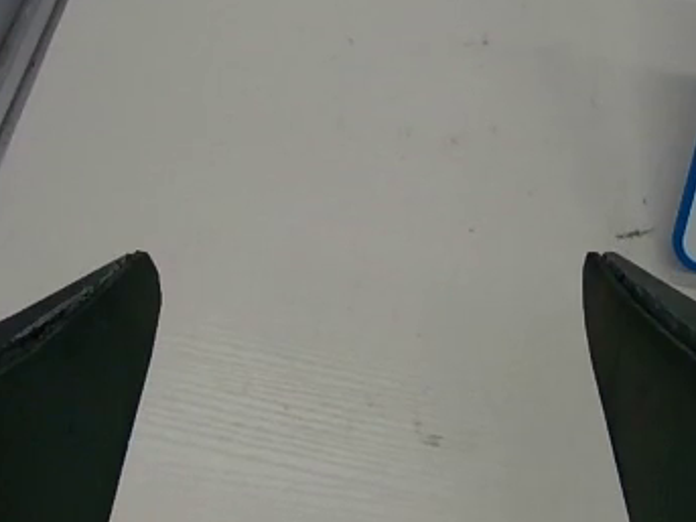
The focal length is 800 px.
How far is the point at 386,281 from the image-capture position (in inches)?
19.11

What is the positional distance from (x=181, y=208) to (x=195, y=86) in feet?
0.284

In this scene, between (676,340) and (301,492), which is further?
(301,492)

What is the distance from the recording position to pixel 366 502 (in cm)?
44.3

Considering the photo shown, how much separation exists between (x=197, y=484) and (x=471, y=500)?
14.8cm

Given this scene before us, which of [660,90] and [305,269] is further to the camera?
[660,90]

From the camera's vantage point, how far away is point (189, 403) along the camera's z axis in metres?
0.456

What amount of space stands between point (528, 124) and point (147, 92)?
0.253 metres

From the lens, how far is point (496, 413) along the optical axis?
1.519 ft

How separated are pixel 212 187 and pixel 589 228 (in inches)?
9.45

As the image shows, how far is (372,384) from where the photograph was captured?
464mm

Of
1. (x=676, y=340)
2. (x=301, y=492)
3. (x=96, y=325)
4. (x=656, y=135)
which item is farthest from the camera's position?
(x=656, y=135)

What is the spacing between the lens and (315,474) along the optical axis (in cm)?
44.7

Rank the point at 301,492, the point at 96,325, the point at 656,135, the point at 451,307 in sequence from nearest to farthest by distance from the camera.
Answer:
the point at 96,325
the point at 301,492
the point at 451,307
the point at 656,135

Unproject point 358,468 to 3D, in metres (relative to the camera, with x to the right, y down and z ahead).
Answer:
(0.006, 0.112, 0.449)

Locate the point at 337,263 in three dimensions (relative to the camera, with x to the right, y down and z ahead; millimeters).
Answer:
(-6, 1, 487)

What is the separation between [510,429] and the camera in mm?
460

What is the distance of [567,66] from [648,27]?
0.250 ft

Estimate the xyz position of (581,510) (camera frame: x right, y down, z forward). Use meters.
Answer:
(0.130, 0.138, 0.448)

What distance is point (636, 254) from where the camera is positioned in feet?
1.641

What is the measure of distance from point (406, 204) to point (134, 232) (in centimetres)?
16.6

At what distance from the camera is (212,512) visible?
0.438m

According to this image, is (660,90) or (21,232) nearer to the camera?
(21,232)
